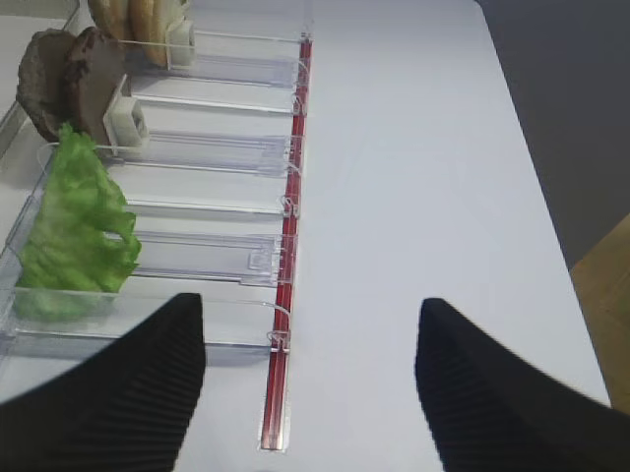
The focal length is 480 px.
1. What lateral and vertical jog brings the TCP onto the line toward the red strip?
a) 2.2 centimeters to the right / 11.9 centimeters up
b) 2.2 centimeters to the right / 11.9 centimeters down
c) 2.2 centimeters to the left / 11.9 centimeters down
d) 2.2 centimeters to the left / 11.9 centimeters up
c
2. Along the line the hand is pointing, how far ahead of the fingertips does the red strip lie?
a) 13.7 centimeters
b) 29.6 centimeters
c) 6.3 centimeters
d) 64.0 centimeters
a
